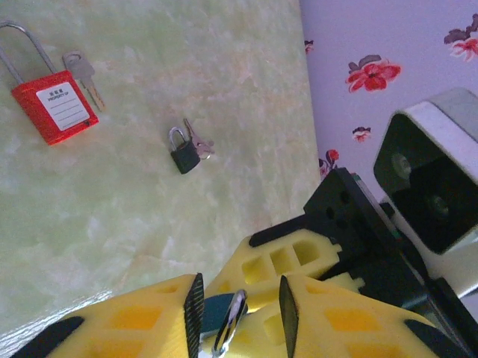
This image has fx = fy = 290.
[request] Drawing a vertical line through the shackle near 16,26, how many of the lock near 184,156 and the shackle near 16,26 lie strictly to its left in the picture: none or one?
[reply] none
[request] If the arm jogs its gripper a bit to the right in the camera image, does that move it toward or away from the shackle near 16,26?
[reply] away from
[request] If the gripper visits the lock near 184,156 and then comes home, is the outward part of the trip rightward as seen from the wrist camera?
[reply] no
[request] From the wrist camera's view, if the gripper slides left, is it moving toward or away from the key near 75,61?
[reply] toward
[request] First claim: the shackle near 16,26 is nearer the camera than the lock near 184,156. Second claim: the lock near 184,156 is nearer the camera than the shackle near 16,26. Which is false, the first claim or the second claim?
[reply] the second claim
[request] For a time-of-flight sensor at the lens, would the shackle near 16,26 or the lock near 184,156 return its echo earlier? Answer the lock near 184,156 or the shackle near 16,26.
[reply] the shackle
